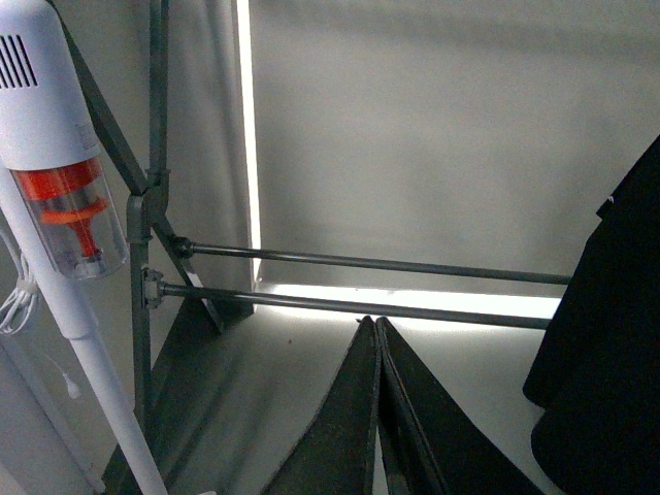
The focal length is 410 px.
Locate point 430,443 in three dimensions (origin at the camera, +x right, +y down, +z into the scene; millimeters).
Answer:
(15, 29, 62)

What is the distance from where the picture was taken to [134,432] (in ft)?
2.285

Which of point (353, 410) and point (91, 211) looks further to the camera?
point (91, 211)

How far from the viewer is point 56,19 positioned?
0.415 meters

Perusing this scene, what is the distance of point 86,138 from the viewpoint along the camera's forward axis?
0.477 m

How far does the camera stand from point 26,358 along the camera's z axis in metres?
0.712

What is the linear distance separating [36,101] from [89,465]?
87.1 centimetres

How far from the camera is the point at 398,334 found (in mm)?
91

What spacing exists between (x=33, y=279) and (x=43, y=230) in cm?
10.6

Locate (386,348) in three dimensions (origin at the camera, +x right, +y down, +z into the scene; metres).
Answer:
(0.012, 0.020, 0.086)

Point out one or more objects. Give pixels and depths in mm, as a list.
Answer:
- vacuum cleaner [57,206]: 479 mm

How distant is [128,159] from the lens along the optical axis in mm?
753

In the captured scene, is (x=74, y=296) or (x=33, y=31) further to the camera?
(x=74, y=296)

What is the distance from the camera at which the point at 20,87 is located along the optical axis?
0.407 m

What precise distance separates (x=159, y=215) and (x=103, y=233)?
0.398 m

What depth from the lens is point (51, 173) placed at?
0.460m

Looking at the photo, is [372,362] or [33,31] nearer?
[372,362]

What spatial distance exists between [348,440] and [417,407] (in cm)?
1.4
